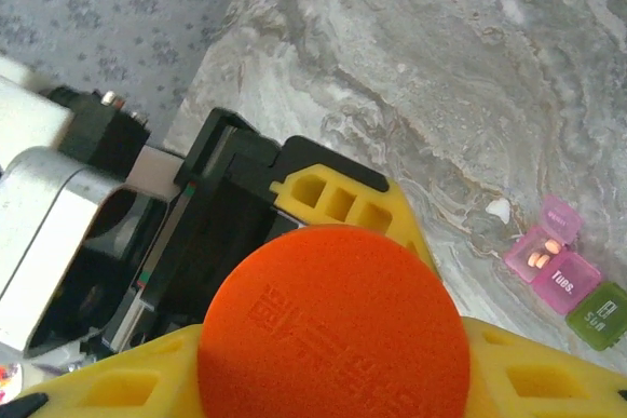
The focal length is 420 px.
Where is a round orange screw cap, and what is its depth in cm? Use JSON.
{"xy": [332, 342], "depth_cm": 7.4}
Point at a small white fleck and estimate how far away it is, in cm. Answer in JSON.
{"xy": [499, 207], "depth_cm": 35.1}
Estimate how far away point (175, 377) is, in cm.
7.1
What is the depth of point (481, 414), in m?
0.068
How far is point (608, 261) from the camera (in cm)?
29.7
